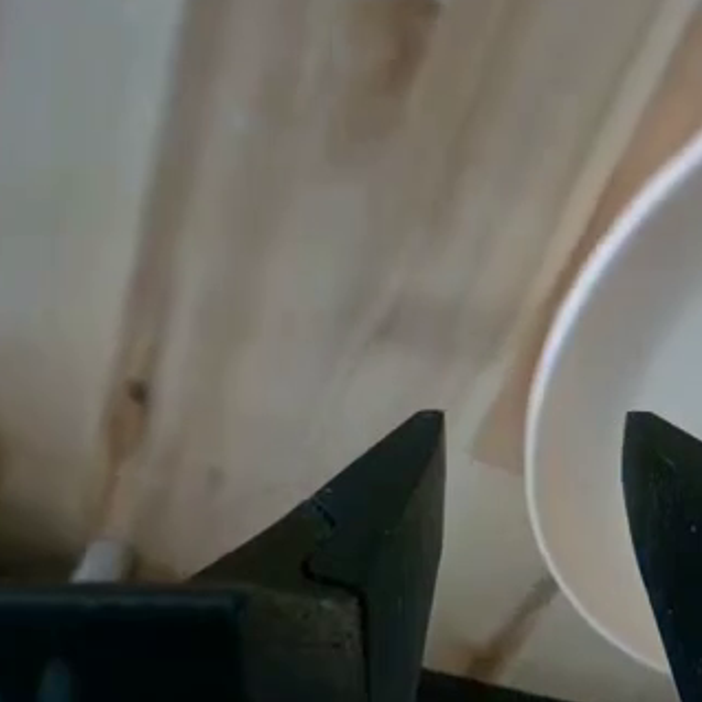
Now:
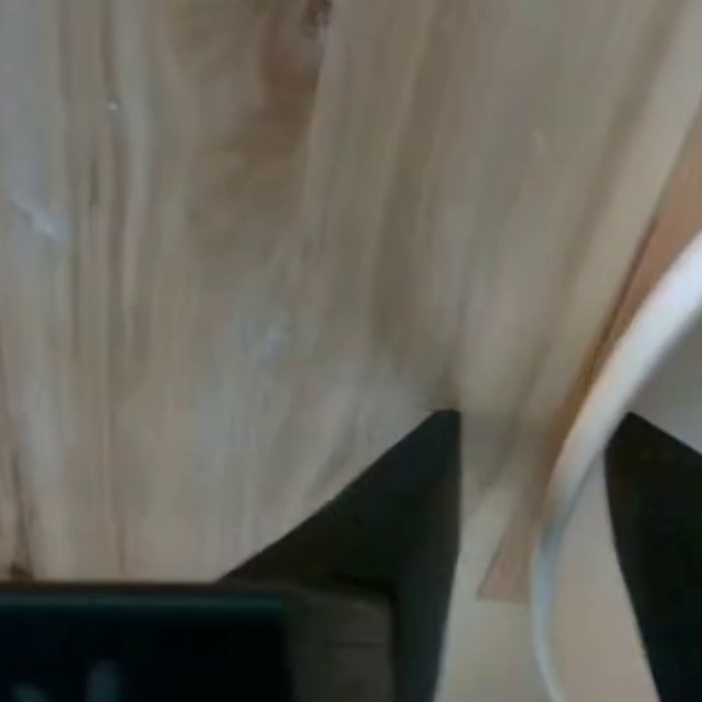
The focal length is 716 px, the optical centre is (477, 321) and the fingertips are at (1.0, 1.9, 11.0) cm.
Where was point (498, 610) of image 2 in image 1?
[493, 475]
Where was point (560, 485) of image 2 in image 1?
[548, 351]
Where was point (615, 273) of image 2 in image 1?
[587, 211]
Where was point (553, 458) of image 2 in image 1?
[544, 334]
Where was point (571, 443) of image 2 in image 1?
[557, 323]
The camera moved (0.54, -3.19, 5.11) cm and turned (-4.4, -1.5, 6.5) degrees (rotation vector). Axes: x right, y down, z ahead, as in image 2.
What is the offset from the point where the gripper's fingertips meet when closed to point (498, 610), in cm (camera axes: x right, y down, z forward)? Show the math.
Match in image 1: (493, 475)
Lens distortion: small
Without the rotation = (493, 475) rotated by (4.4, 1.5, -6.5) degrees = (525, 415)
Parallax in y = 415 - 610 = -195 px
Pixels from centre = 415 - 321 = 94 px
Depth = (focal length × move down - pixels from centre × move ahead) / parallax = (716 × (-3.19) - 94 × 5.11) / (-195) = (-2284.04 - 480.34) / (-195) = -2764.38 / (-195) = 14.2 cm
Right of the camera = (x - centre x) × depth / focal length = (498 - 477) × 14.2 / 716 = 0.4 cm
Down from the camera = (y - centre y) × depth / focal length = (610 - 321) × 14.2 / 716 = 5.7 cm
Offset = (right, down, depth) - fingertips = (0.4, 5.7, 14.2) - (1.0, 1.9, 11.0) = (-0.6, 3.8, 3.2) cm
Between the fingers? no
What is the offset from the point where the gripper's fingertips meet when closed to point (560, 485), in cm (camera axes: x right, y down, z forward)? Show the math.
Match in image 1: (548, 351)
Lens distortion: small
Without the rotation = (548, 351) rotated by (4.4, 1.5, -6.5) degrees = (567, 287)
Parallax in y = 287 - 485 = -198 px
Pixels from centre = 287 - 321 = -34 px
Depth = (focal length × move down - pixels from centre × move ahead) / parallax = (716 × (-3.19) - (-34) × 5.11) / (-198) = (-2284.04 - (-173.74)) / (-198) = -2110.3 / (-198) = 10.7 cm
Right of the camera = (x - centre x) × depth / focal length = (560 - 477) × 10.7 / 716 = 1.2 cm
Down from the camera = (y - centre y) × depth / focal length = (485 - 321) × 10.7 / 716 = 2.5 cm
Offset = (right, down, depth) - fingertips = (1.2, 2.5, 10.7) - (1.0, 1.9, 11.0) = (0.2, 0.6, -0.3) cm
Between the fingers? yes
